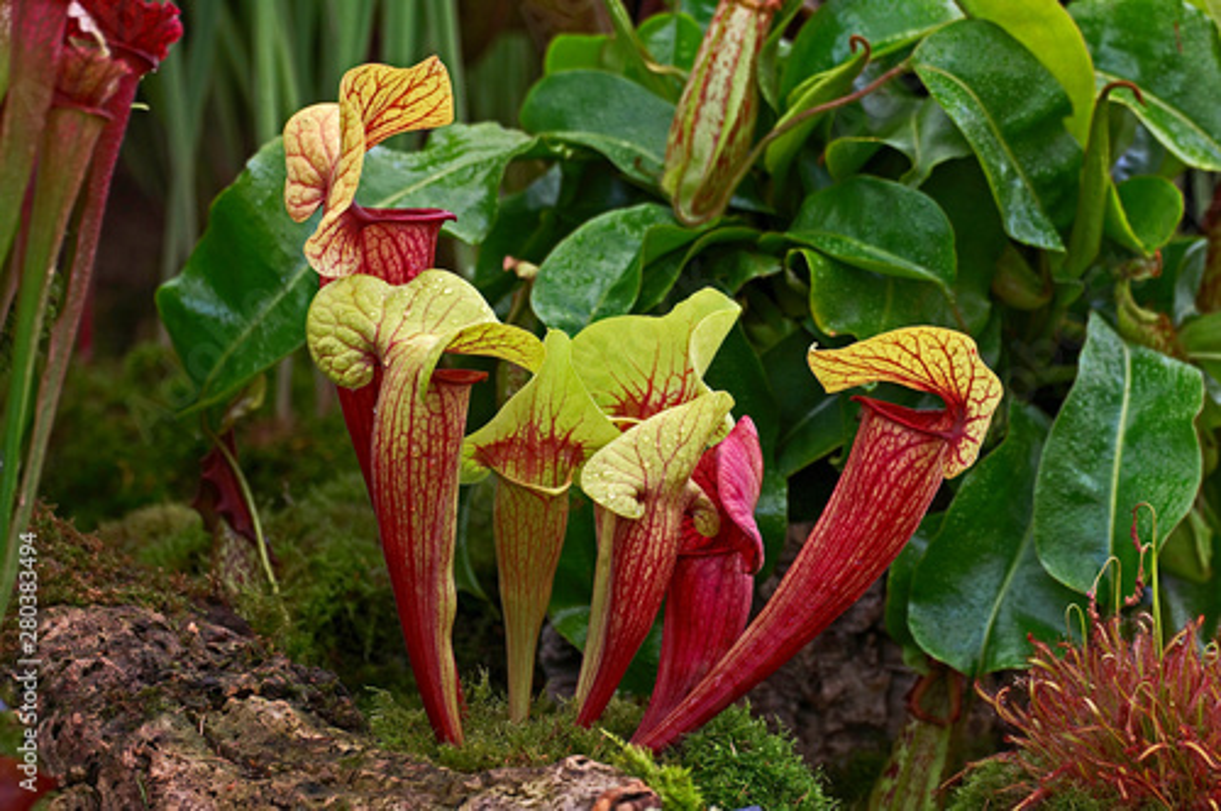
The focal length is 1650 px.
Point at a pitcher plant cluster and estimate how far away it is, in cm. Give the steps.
Pixel: (592, 445)
Endpoints: (289, 211), (855, 597)
Apparent size = √((855 − 289)² + (597 − 211)²) = 685 px
Real size ≈ 20.9 cm
Distance from the camera = focal length × real size ÷ apparent size = 1650 × 20.9 ÷ 685 = 50.3 cm
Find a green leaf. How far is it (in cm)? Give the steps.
Pixel: (269, 257)
Endpoints: (172, 335), (514, 130)
Apparent size = √((514 − 172)² + (335 − 130)²) = 399 px
Real size ≈ 14.8 cm
Distance from the camera = focal length × real size ÷ apparent size = 1650 × 14.8 ÷ 399 = 61.2 cm
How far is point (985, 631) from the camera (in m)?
0.59
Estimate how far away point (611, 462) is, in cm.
47.7
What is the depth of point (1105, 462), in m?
0.60
